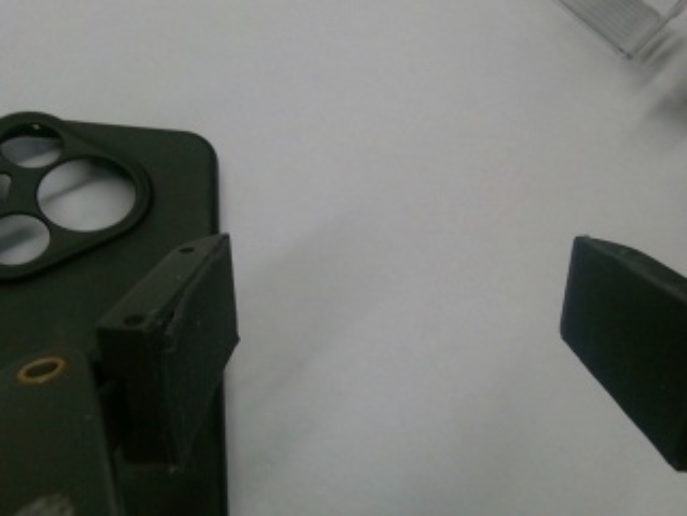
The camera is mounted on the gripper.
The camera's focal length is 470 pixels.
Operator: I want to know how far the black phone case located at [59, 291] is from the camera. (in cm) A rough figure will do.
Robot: 14
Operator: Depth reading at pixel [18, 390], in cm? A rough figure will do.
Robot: 6
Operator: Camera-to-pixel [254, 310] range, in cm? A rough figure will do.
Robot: 17
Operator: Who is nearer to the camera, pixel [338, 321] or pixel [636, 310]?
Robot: pixel [636, 310]
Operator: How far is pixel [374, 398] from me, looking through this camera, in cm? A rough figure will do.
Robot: 16
